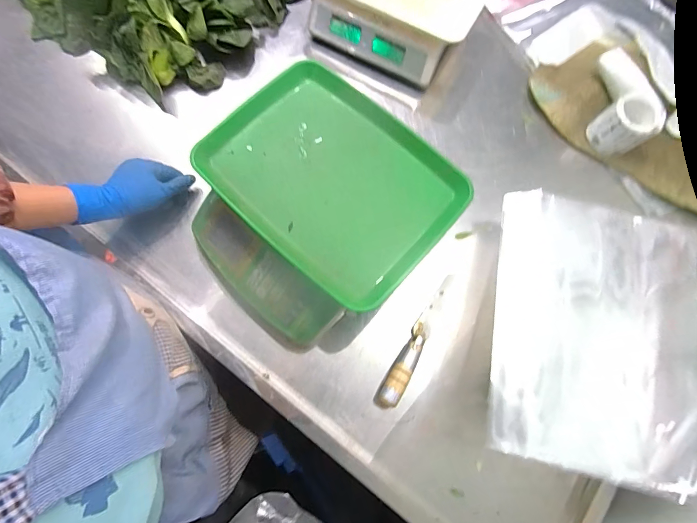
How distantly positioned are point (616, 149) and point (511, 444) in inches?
18.73

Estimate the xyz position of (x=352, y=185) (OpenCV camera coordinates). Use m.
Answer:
(0.005, -0.093, 0.425)

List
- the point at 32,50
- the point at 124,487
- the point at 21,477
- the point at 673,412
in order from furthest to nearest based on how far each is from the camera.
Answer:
the point at 32,50 → the point at 673,412 → the point at 124,487 → the point at 21,477

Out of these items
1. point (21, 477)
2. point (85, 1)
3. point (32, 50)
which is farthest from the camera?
point (32, 50)

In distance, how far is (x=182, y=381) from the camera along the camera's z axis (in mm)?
378

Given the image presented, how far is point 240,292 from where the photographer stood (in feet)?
1.50

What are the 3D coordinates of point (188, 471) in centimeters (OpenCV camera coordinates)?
(-17.4, 22.9, 37.7)

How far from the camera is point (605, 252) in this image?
0.46 metres

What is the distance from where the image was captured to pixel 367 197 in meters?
0.42

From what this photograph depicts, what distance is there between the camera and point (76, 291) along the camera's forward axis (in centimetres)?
23.5

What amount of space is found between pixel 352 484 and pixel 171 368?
1.946 ft

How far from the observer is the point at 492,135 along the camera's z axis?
567 mm

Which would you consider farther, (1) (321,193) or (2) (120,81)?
(2) (120,81)

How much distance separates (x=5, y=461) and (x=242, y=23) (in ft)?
2.06

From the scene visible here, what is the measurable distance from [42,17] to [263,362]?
67.0cm

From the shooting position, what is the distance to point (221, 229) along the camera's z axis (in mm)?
456

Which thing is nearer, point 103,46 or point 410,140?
point 410,140

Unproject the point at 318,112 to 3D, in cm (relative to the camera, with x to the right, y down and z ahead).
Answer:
(-3.8, -19.2, 44.4)

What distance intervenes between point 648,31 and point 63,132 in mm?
1011

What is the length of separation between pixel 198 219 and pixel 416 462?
1.383 feet

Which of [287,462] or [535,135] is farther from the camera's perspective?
[287,462]

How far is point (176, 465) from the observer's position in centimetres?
36.5

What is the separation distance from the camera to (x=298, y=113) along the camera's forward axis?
1.463 ft
